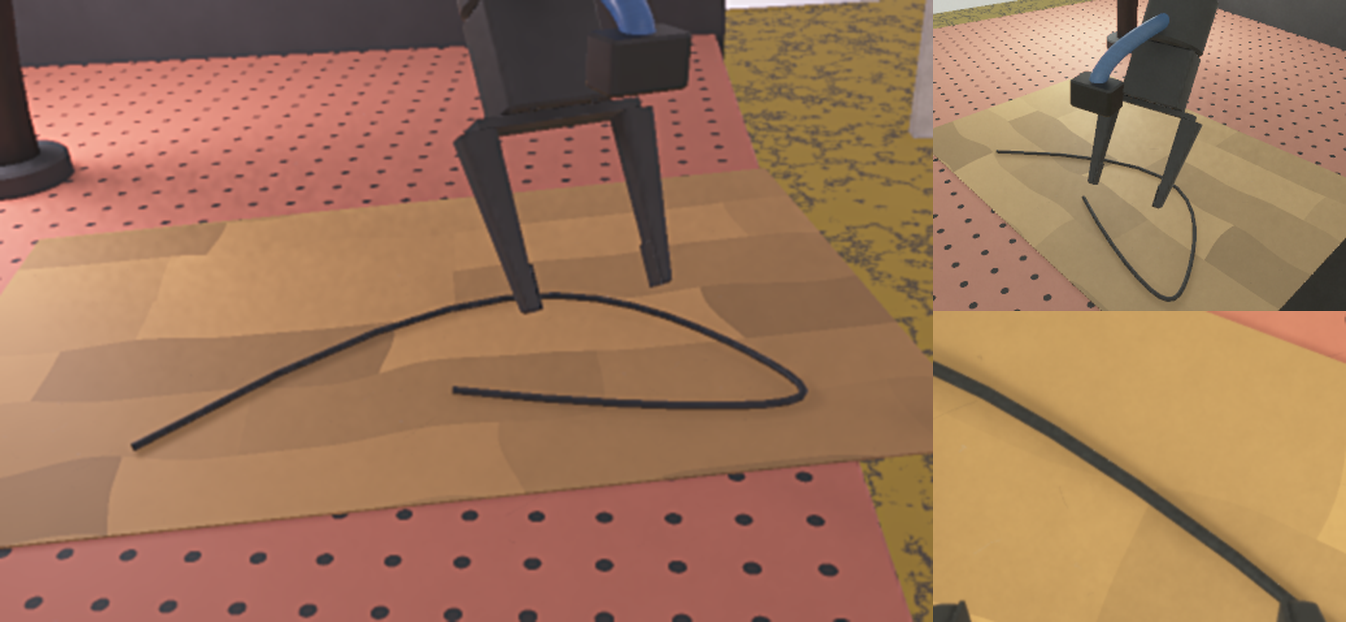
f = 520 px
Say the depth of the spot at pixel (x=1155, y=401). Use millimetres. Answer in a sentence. In camera coordinates, the spot at pixel (x=1155, y=401) has a depth of 164 mm.
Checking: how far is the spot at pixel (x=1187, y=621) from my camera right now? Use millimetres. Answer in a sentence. The picture puts the spot at pixel (x=1187, y=621) at a depth of 168 mm.
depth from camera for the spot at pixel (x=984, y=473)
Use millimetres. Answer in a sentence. The estimated depth of the spot at pixel (x=984, y=473) from the camera is 164 mm.
